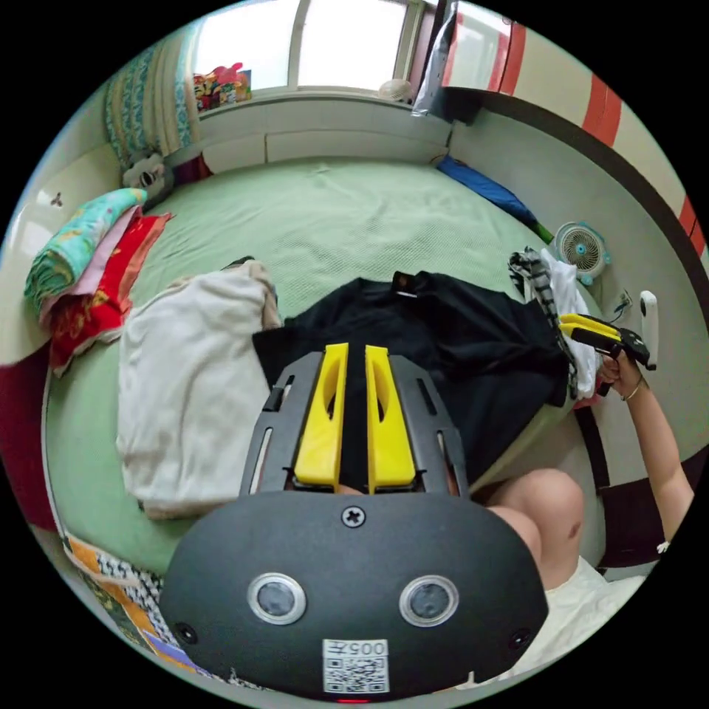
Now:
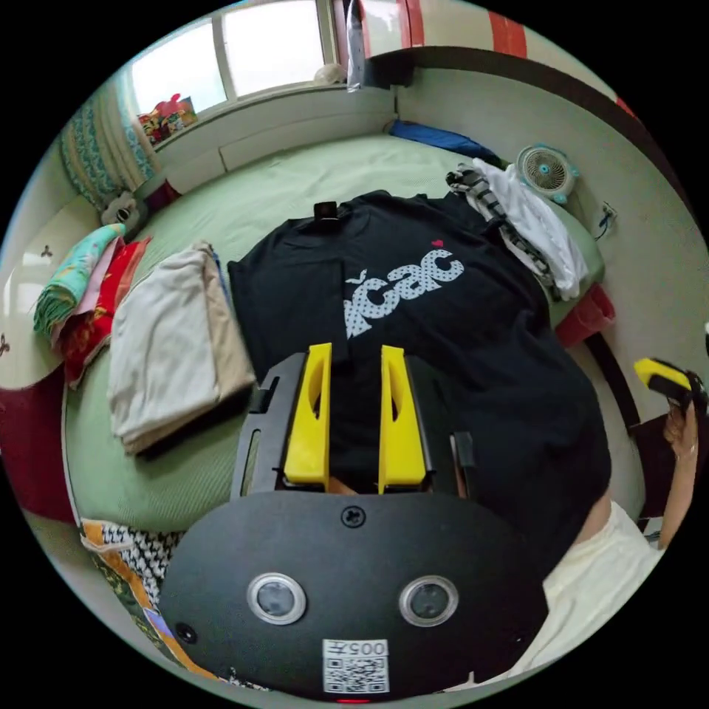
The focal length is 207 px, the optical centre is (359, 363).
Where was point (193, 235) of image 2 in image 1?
[228, 234]
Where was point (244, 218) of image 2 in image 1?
[295, 235]
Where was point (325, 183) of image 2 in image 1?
[385, 218]
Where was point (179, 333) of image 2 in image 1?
[231, 398]
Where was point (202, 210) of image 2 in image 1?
[237, 204]
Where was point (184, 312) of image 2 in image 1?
[234, 368]
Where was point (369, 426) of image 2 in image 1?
hidden
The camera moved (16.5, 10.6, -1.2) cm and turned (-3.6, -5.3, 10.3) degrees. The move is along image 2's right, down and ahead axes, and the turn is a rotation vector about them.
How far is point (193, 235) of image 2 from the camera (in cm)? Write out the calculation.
Same point in image 1: (228, 234)
Lens distortion: too large to triangulate
Depth by eye ~ 50.3 cm
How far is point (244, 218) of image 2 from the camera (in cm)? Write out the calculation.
Same point in image 1: (295, 235)
Lens distortion: too large to triangulate
Depth by eye ~ 48.7 cm
